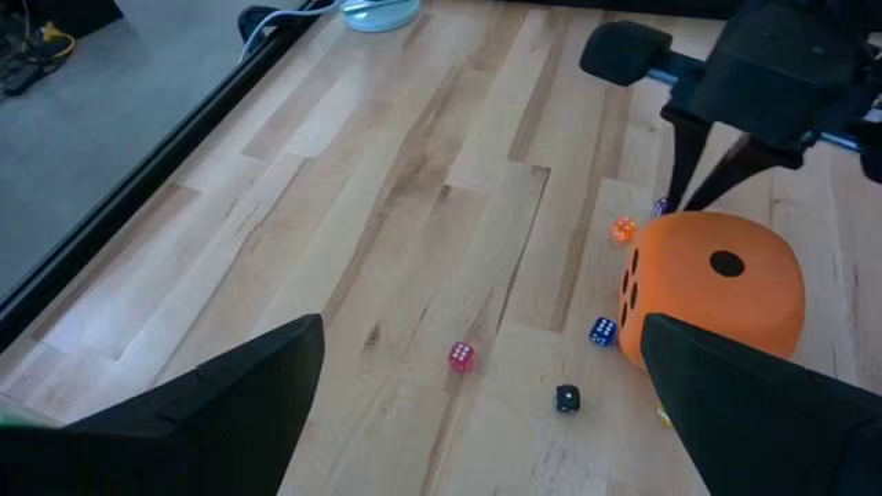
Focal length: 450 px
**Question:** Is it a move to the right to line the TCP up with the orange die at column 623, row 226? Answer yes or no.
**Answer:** yes

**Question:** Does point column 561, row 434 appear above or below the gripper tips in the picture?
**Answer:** below

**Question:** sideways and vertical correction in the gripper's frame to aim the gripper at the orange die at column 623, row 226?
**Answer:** right by 12.8 cm, then down by 4.4 cm

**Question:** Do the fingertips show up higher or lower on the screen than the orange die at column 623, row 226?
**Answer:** lower

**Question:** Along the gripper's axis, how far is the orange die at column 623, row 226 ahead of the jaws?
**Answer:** 23.5 cm

